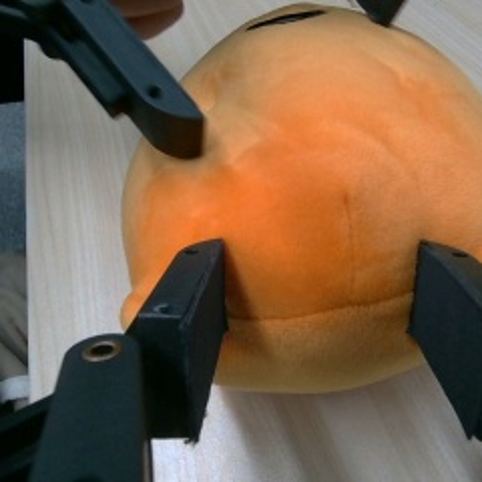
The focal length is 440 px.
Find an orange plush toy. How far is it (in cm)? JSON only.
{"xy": [358, 165], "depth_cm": 8.5}
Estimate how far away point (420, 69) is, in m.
0.12
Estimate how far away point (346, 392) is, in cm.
16.2
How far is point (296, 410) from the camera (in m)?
0.16
